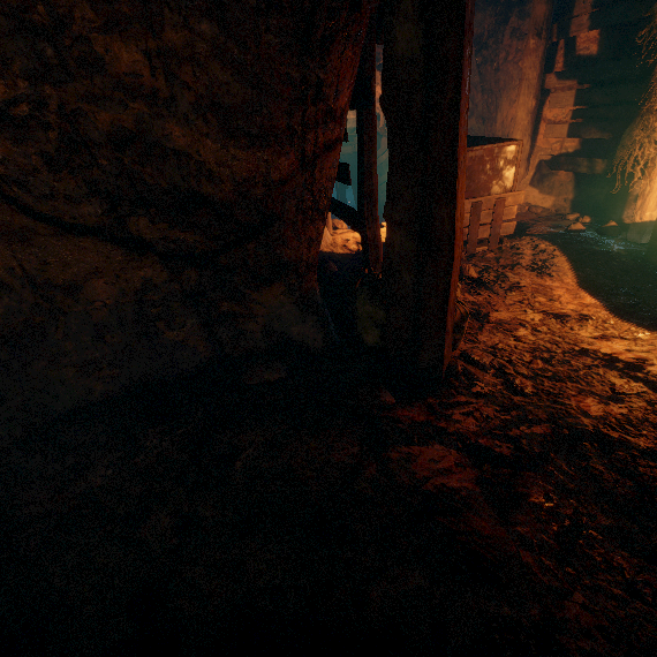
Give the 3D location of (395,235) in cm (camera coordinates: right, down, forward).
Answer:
(50, -69, 273)

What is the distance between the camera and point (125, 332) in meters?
3.16

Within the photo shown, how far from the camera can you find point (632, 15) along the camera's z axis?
5.19 m

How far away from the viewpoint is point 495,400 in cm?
297

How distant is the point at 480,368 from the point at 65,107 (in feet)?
11.7

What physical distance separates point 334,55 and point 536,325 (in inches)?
125

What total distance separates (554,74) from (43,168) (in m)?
7.93

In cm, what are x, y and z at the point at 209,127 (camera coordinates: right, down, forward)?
(-79, -133, 238)

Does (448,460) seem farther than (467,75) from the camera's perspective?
Yes

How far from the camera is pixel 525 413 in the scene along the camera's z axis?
2.83m

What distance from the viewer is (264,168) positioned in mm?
2670

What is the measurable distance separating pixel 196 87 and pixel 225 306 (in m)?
1.84

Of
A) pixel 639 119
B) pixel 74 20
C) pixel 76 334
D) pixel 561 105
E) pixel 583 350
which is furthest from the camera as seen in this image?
pixel 561 105

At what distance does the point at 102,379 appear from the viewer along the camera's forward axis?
10.4 ft

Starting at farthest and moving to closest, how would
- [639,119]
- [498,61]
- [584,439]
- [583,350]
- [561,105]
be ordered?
[498,61], [561,105], [639,119], [583,350], [584,439]

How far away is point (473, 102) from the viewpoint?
911 centimetres

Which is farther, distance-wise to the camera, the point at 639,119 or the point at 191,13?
the point at 639,119

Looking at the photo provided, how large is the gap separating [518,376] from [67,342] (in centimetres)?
377

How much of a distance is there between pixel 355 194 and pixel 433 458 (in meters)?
17.4

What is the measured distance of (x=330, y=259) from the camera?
5.97m

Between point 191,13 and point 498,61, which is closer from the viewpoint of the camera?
point 191,13

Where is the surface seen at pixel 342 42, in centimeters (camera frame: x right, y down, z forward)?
(10, -199, 252)

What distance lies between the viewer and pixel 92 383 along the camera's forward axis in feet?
10.3
